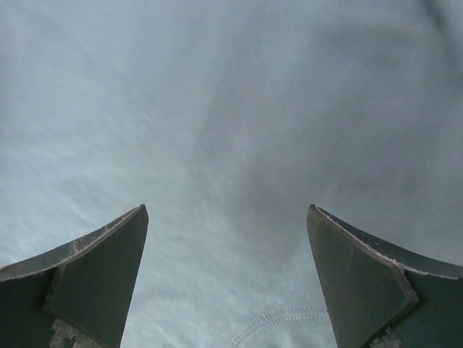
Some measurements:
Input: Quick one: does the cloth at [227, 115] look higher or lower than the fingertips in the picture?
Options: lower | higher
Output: higher
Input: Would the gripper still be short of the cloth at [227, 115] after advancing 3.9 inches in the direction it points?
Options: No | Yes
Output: No
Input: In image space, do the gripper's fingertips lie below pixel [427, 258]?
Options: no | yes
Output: no
